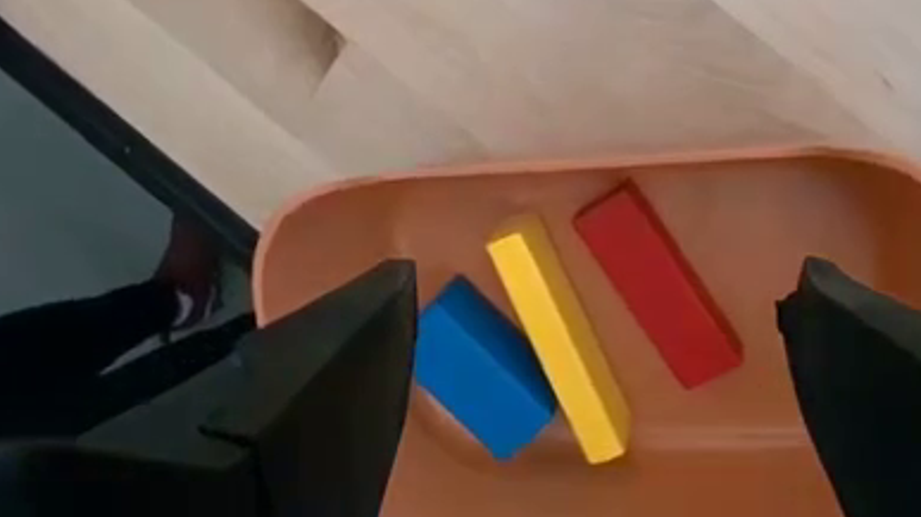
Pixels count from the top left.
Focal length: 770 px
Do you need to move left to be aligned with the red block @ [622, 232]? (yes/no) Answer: no
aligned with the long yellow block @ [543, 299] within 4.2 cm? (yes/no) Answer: no
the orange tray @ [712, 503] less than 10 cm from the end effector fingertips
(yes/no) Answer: no
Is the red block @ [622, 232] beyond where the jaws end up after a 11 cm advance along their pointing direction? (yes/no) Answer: yes
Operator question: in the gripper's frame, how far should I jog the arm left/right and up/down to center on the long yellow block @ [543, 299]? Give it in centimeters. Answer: left: 0.8 cm, down: 8.9 cm
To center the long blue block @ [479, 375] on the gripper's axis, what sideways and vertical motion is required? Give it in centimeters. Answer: left: 3.1 cm, down: 11.8 cm
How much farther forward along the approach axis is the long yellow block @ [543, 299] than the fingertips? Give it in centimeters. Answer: roughly 14.2 cm
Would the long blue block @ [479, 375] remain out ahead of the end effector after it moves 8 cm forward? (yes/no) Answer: yes
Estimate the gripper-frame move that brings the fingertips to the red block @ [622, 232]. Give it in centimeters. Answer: right: 2.0 cm, down: 6.7 cm, forward: 15.0 cm
